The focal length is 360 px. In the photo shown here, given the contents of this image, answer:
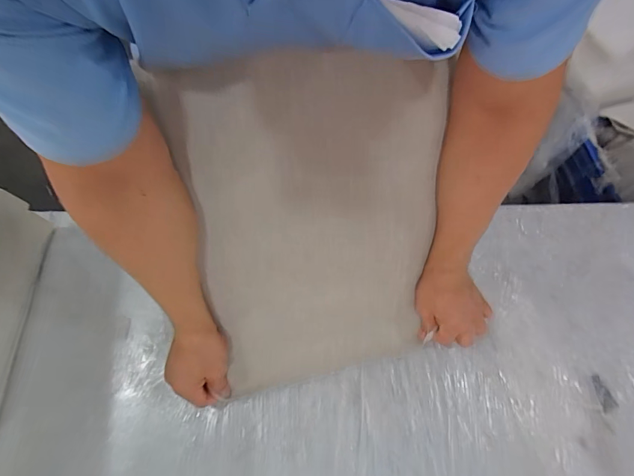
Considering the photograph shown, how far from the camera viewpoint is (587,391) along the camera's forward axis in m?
0.535

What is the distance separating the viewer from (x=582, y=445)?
50.4cm

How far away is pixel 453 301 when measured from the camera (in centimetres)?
49.9

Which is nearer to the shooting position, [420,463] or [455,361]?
[420,463]

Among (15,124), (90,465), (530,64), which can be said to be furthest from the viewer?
(90,465)

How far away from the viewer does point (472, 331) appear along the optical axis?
529mm

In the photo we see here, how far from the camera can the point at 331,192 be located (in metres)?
0.452

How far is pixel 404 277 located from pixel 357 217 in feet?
0.421

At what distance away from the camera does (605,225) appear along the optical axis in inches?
25.76

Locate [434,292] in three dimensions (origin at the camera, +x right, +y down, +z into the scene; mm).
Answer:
(164, 77, 504)

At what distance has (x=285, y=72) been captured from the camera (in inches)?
14.82

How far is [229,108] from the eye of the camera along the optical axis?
0.390 m

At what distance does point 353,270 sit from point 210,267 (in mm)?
193

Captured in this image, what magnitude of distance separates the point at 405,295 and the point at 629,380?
36.3cm

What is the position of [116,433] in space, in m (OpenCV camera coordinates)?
(-0.294, 0.286, 0.533)

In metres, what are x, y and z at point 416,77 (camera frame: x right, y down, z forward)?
(0.105, -0.169, 0.389)

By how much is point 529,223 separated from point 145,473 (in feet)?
2.423

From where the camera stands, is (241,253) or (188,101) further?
(241,253)

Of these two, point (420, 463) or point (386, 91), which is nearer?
point (386, 91)

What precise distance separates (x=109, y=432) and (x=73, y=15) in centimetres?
54.6

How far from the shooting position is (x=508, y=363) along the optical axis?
0.551 metres

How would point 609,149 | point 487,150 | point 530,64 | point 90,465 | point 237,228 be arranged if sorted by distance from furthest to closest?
point 609,149 → point 90,465 → point 237,228 → point 487,150 → point 530,64

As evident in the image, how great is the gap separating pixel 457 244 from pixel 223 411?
41.4 centimetres
